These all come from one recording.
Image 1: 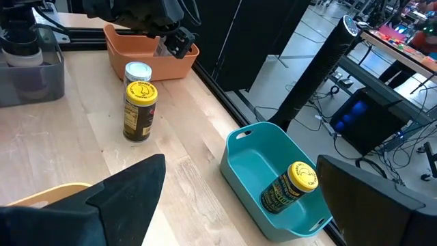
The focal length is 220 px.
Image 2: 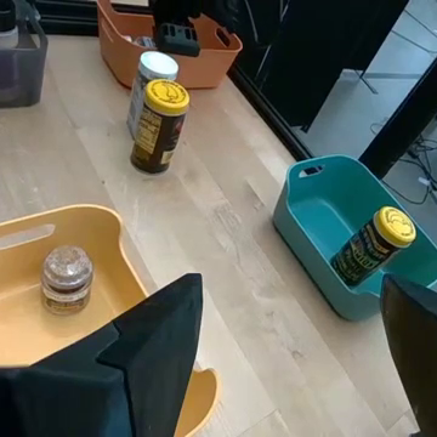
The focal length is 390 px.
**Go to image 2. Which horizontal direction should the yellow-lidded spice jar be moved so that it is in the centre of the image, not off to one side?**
Left.

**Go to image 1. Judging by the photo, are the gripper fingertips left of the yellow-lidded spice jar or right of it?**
Right.

